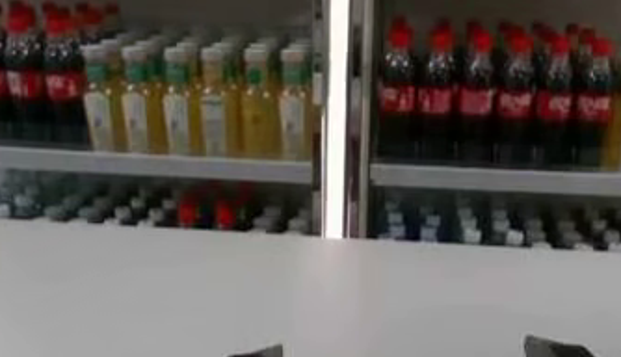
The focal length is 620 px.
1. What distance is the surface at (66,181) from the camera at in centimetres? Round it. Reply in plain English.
Measured from the camera, the surface at (66,181) is 147 cm away.
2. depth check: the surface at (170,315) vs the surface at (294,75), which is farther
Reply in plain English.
Comparing how far the surface at (170,315) and the surface at (294,75) are from the camera, the farther is the surface at (294,75).
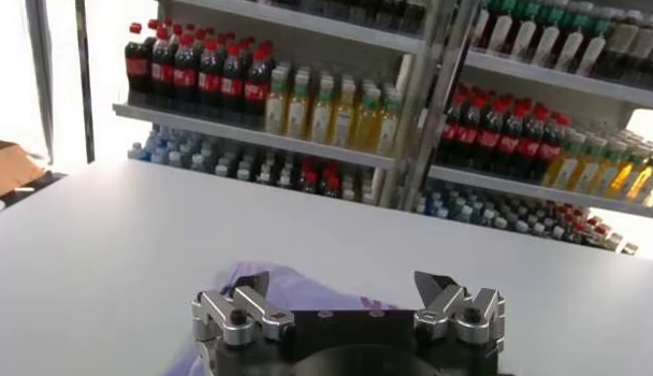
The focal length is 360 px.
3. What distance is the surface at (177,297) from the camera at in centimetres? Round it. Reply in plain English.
Measured from the camera, the surface at (177,297) is 35 cm away.
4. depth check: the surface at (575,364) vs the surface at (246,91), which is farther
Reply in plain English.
Comparing how far the surface at (575,364) and the surface at (246,91) are from the camera, the farther is the surface at (246,91).
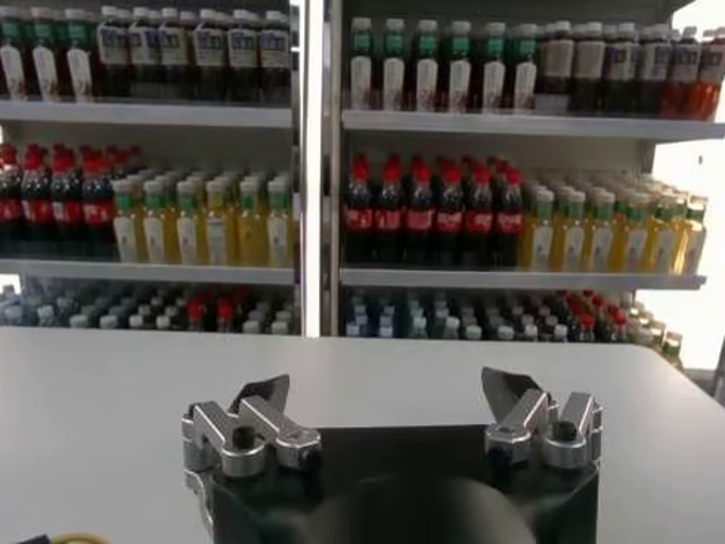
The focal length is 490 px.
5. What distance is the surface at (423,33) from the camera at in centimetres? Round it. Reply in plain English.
Measured from the camera, the surface at (423,33) is 107 cm away.
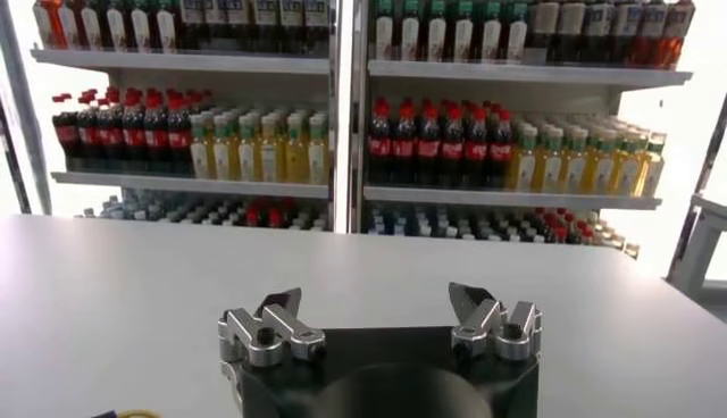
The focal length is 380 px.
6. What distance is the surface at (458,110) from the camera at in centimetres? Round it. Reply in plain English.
Measured from the camera, the surface at (458,110) is 109 cm away.
